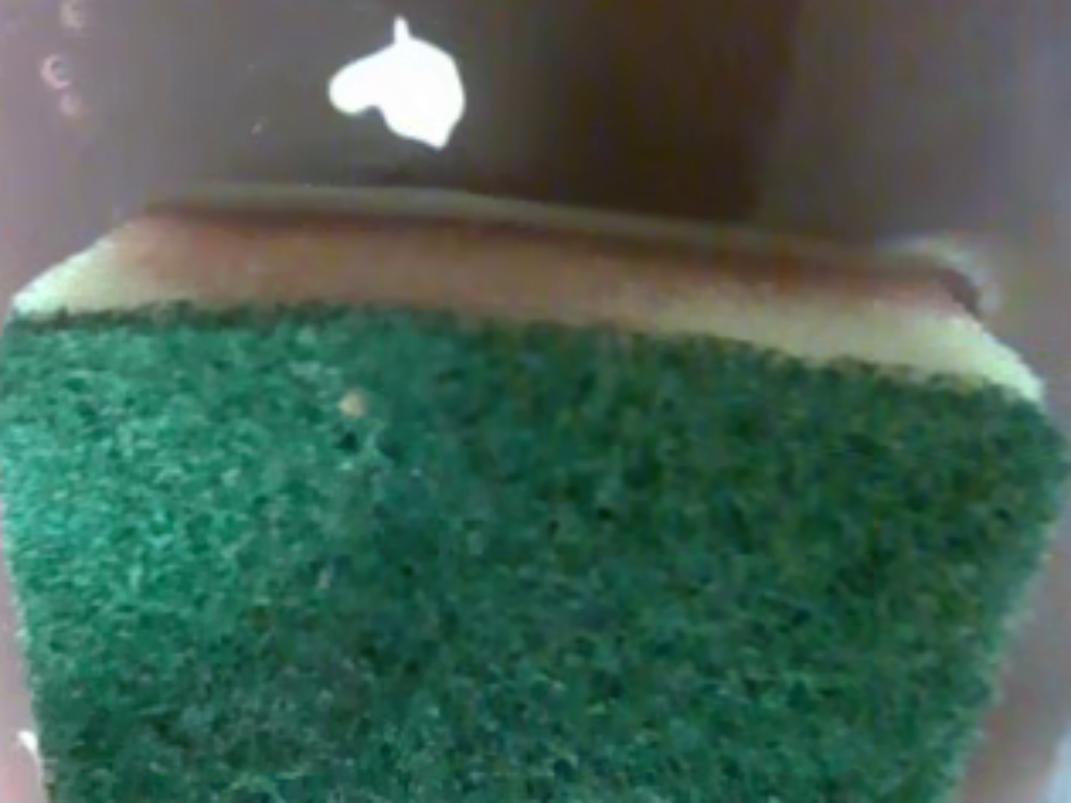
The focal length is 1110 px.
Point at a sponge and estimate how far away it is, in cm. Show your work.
Position in the image: (532, 508)
Edge pixels: (28, 660), (997, 660)
Span in the image = 997 - 28 = 969 px
Physical span ≈ 5.3 cm
Distance = focal length · physical span / span in the image = 1110 · 5.3 / 969 = 6.1 cm
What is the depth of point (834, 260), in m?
0.077
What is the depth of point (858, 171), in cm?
7.5
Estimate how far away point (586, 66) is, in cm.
7.4
